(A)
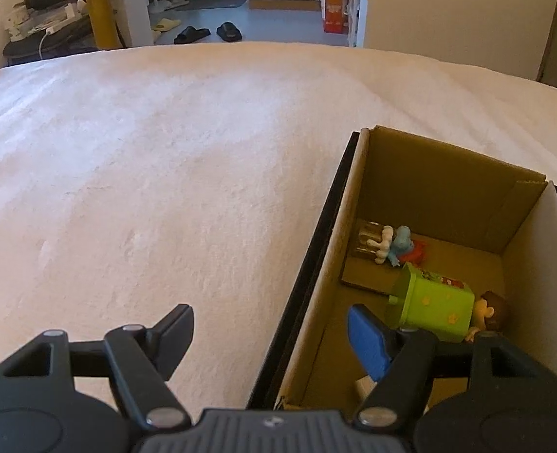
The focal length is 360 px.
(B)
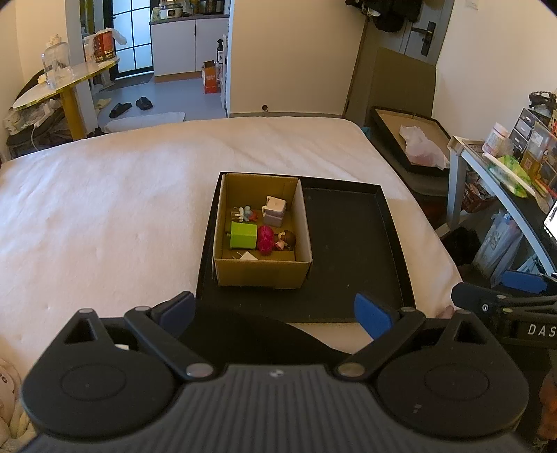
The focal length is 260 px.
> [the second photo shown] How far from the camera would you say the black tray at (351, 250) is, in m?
about 0.505 m
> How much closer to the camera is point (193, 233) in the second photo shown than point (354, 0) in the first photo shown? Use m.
0.959 m
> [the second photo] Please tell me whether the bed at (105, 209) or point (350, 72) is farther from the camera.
point (350, 72)
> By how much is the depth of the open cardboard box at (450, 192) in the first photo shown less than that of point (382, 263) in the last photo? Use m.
0.249 m
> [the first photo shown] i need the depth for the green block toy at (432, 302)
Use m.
about 0.198 m
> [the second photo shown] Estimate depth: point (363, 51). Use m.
about 1.387 m
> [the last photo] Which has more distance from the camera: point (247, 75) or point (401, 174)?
point (247, 75)
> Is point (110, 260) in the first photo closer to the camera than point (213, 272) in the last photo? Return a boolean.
true
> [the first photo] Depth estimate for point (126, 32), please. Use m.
about 1.394 m
